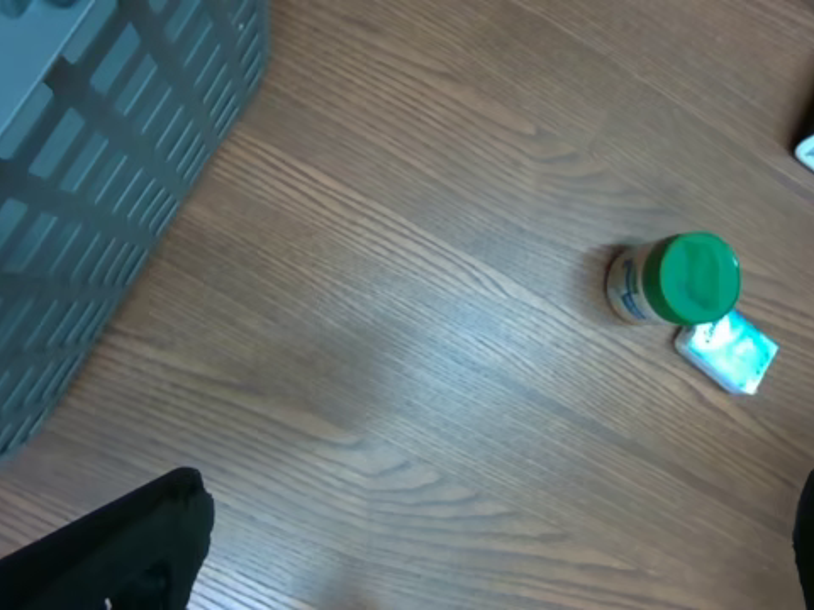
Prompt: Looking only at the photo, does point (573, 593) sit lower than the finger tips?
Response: yes

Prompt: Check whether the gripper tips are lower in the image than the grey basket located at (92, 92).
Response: yes

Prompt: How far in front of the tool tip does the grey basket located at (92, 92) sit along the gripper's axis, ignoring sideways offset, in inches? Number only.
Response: 5.2

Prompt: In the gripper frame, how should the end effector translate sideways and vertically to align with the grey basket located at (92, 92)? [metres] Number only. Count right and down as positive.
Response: (-0.133, -0.056)

